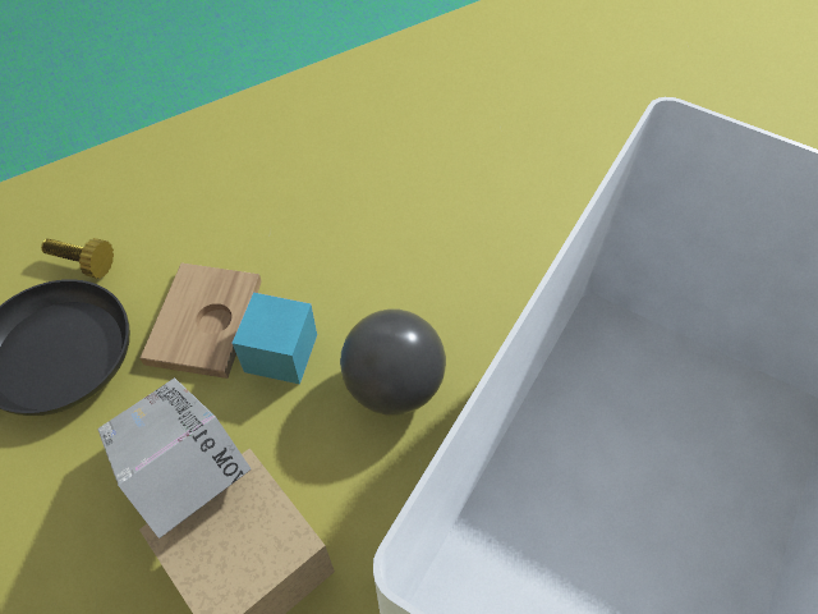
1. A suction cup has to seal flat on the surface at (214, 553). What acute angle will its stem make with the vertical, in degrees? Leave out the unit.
0
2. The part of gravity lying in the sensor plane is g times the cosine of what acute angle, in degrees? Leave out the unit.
57
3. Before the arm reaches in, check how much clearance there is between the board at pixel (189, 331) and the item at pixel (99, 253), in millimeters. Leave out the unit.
45
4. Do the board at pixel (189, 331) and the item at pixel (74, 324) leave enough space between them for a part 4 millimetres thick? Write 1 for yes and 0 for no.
1
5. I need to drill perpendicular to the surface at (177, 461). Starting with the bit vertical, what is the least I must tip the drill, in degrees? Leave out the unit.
46
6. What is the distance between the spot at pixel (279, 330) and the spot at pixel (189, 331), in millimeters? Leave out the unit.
64
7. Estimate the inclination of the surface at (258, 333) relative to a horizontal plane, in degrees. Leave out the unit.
0
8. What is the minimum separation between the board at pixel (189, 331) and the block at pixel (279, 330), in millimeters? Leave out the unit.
8
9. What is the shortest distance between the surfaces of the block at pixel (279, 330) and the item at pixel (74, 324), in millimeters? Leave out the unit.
65
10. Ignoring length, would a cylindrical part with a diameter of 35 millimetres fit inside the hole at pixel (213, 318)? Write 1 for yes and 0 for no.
0
